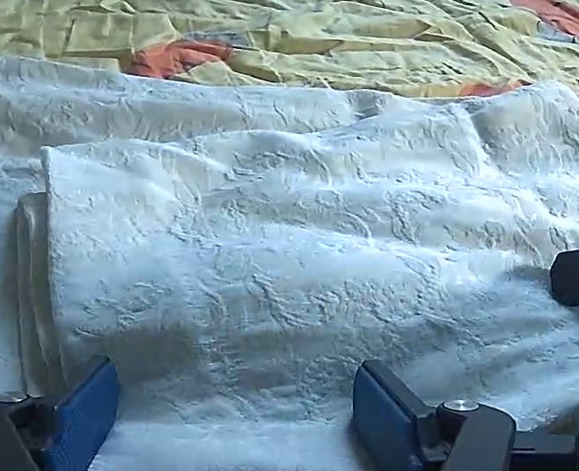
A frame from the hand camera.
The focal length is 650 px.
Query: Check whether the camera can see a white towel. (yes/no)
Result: yes
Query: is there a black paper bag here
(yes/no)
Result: no
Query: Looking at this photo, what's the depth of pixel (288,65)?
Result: 362 millimeters
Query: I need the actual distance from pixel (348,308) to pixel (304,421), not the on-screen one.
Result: 37 millimeters
